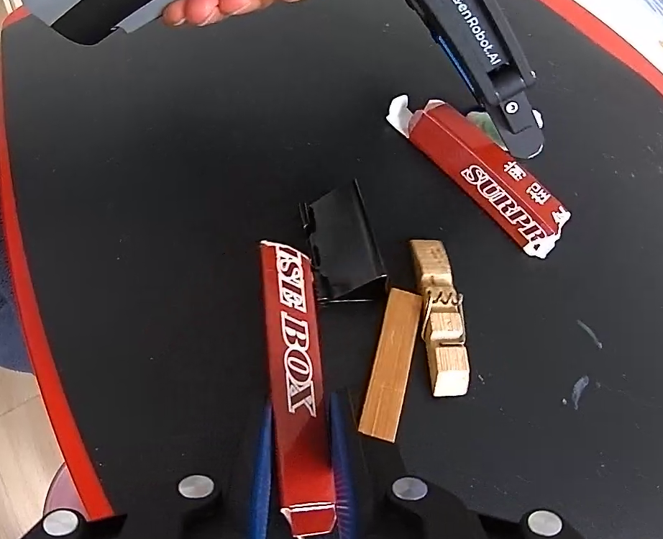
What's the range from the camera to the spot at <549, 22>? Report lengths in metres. 0.304 m
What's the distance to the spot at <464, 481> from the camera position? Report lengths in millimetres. 124 mm
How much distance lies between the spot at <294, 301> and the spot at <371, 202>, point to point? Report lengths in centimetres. 6.1 cm
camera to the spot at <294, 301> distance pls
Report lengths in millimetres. 133 mm
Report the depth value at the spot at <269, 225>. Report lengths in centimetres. 16.2 cm
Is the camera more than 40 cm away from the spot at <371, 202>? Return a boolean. false
